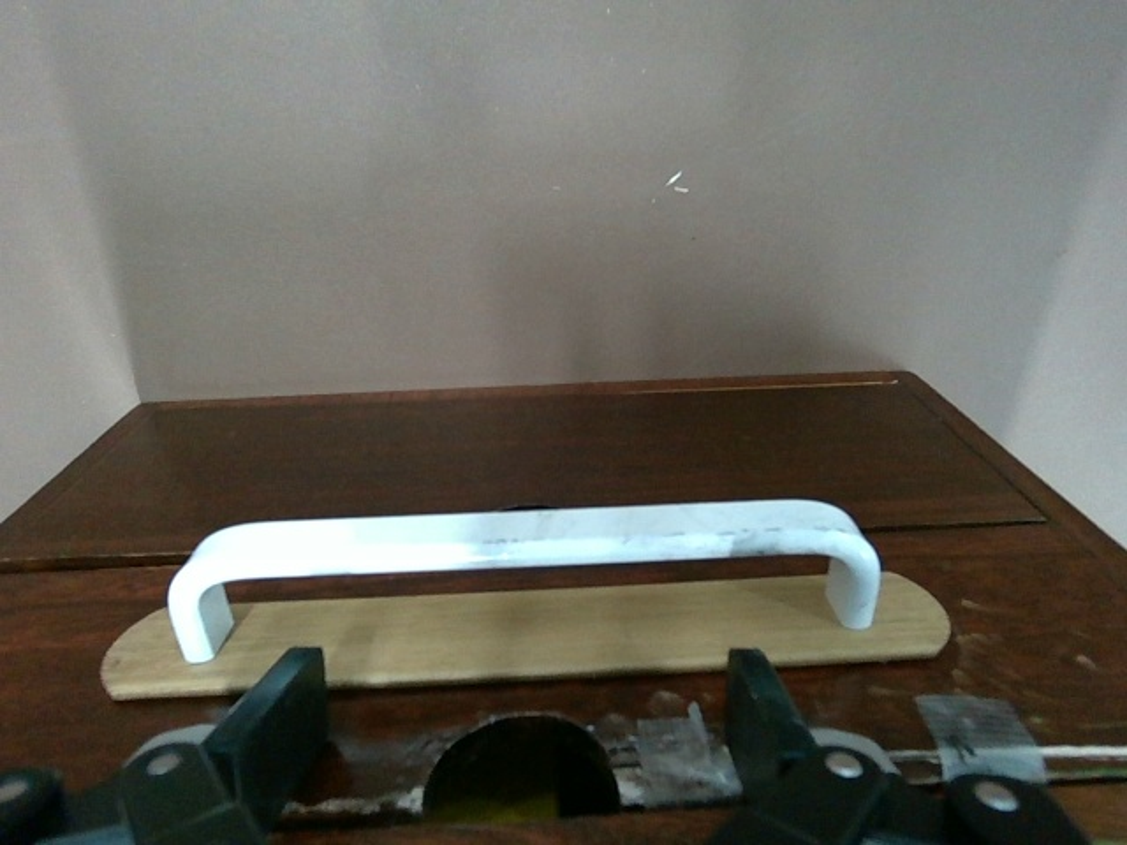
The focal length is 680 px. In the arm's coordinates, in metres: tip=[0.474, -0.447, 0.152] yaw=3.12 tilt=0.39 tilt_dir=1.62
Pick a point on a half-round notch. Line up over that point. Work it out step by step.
Half-round notch: at (513, 784)
Spot straight below the gripper: (526, 687)
Error right in the image ≈ -0.002 m
Error up in the image ≈ 0.002 m
Image right, in the arm's axes = (cos(yaw), sin(yaw)) = (cos(3.12), sin(3.12)) = (-1.000, 0.022)
Image up, in the arm's axes = (-sin(yaw), cos(yaw)) = (-0.022, -1.000)
Move = error right · image right + error up · image up = -0.002 · (-1.000, 0.022) + 0.002 · (-0.022, -1.000) = (0.002, -0.002) m
Target = tip + move = (0.474, -0.447) + (0.002, -0.002) = (0.476, -0.449) m
Distance to move = √(0.002² + (-0.002)²) = 0.003 m
Lined up before the move (within 0.02 m)? 0.003 < 0.02, so yes
